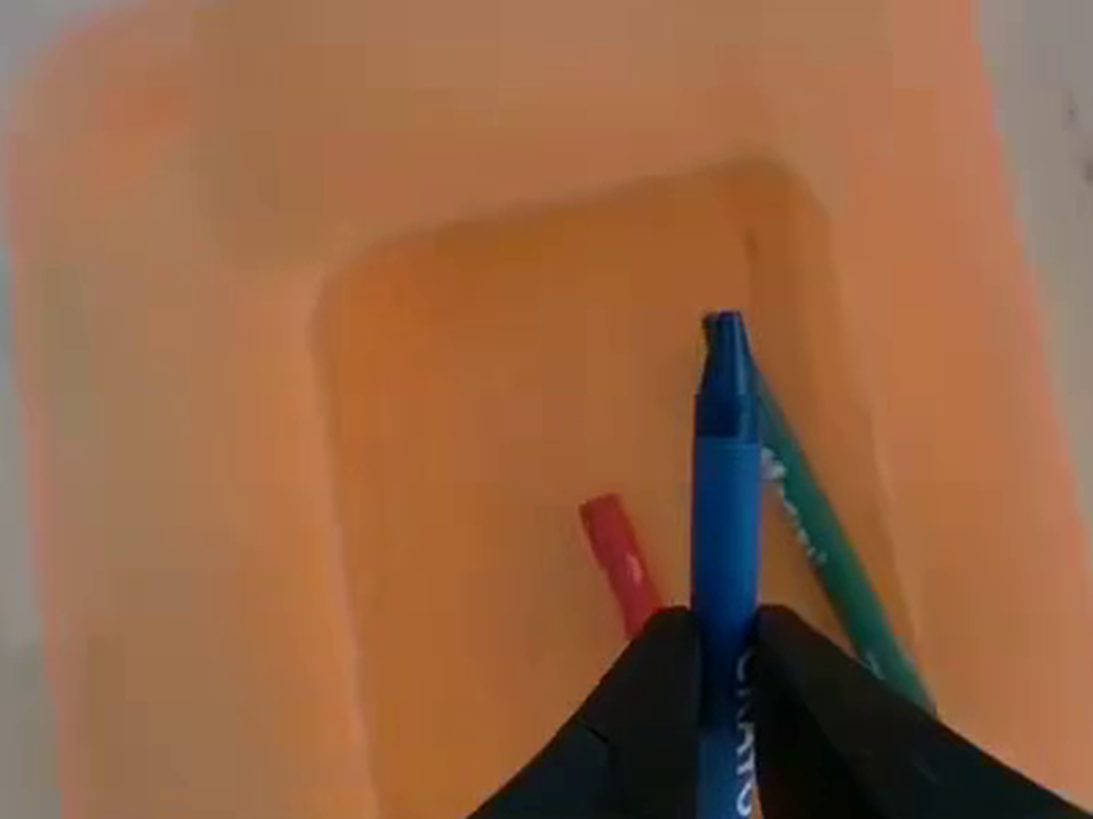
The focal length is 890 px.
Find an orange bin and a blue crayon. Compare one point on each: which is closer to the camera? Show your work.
Orange bin: pixel (165, 412), depth ≈ 18.4 cm
Blue crayon: pixel (719, 521), depth ≈ 10.1 cm
Comparison: 10.1 < 18.4
Closer to the camera: blue crayon
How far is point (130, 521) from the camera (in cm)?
18.3
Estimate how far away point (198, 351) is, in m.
0.18
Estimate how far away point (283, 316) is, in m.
0.18
